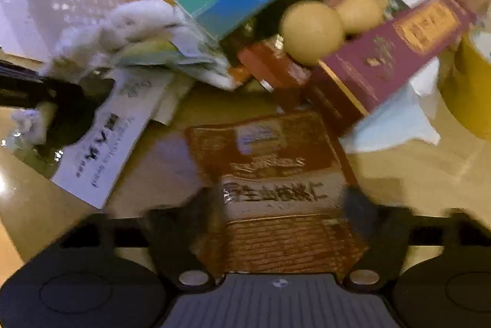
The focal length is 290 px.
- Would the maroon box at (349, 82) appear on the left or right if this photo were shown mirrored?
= left
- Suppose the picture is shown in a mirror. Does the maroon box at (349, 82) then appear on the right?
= no
